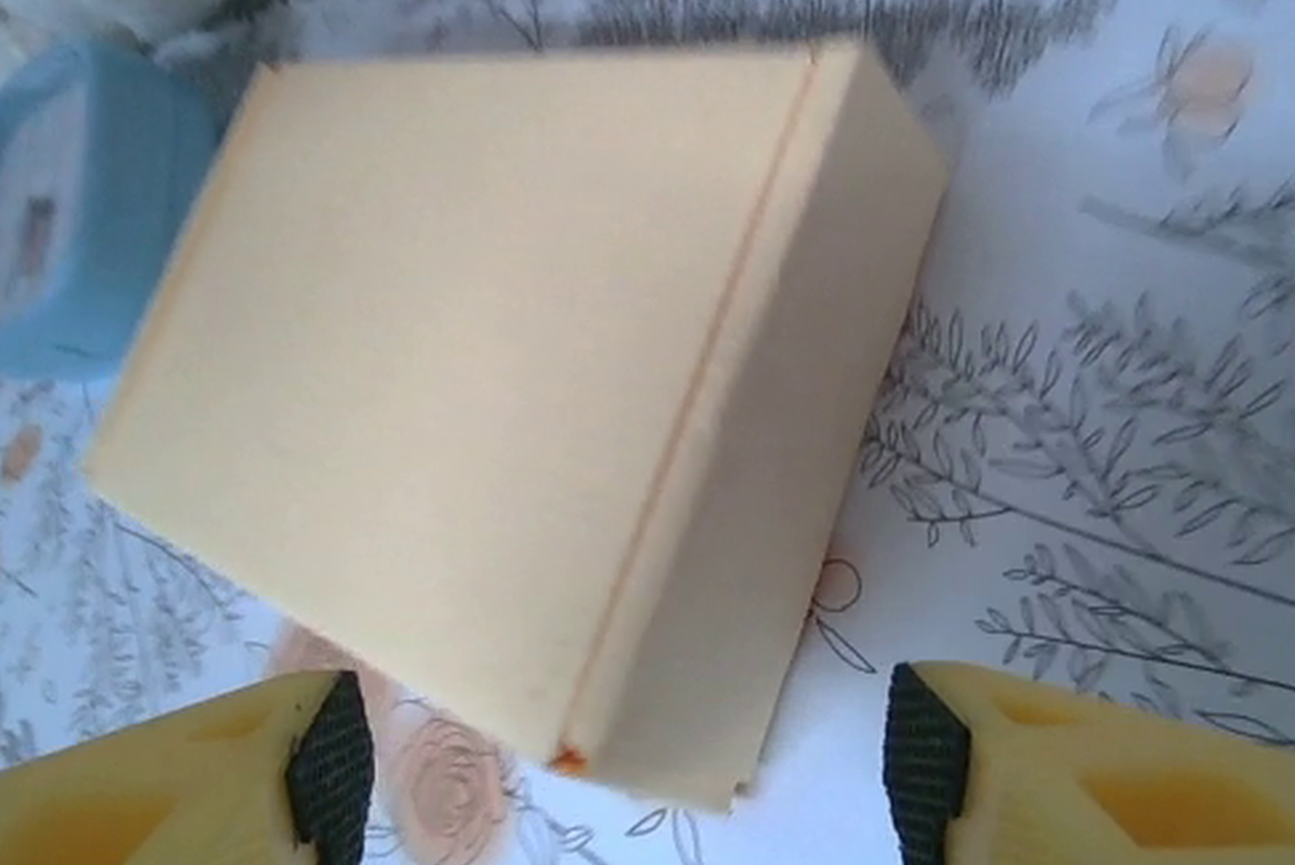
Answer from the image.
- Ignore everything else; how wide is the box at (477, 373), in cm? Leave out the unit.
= 10.0
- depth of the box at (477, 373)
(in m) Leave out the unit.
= 0.159
